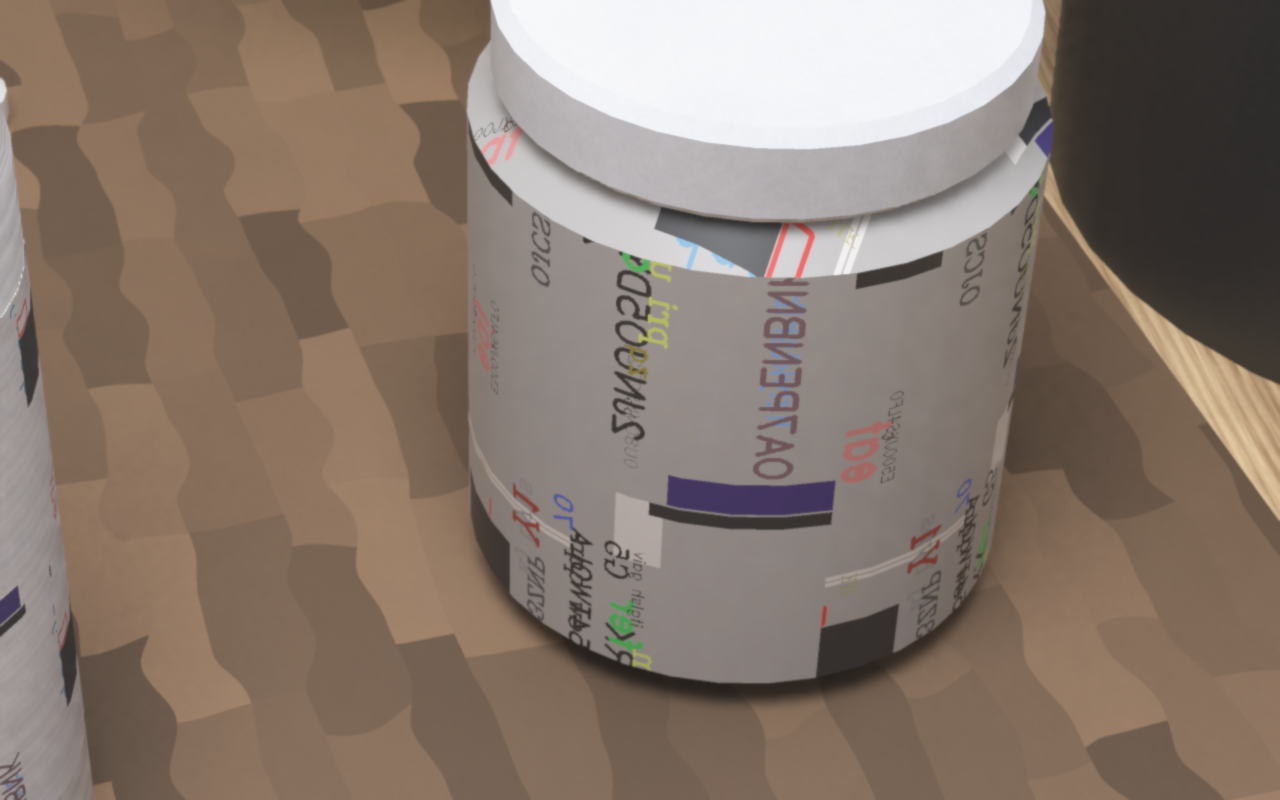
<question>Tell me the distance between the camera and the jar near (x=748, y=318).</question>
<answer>approx. 37.5 centimetres</answer>
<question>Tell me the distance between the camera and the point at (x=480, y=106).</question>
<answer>approx. 39.7 centimetres</answer>
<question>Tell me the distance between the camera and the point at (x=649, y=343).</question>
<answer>approx. 38.2 centimetres</answer>
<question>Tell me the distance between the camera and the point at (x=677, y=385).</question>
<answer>approx. 38.5 centimetres</answer>
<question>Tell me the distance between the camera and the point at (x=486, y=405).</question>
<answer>approx. 41.7 centimetres</answer>
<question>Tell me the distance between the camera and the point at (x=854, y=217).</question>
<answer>approx. 37.3 centimetres</answer>
